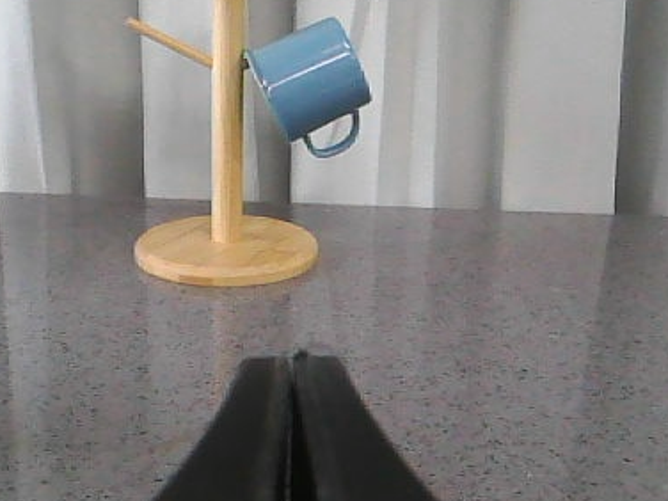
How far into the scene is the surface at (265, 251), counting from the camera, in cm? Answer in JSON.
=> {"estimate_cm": 61.2}
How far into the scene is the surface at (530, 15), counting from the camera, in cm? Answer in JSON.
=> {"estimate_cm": 72.1}
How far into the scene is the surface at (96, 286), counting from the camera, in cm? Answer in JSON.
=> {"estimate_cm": 56.6}
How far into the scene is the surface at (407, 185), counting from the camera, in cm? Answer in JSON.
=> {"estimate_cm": 77.6}
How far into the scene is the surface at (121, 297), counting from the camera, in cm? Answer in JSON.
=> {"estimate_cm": 55.2}
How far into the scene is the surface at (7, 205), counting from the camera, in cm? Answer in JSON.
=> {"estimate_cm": 73.2}
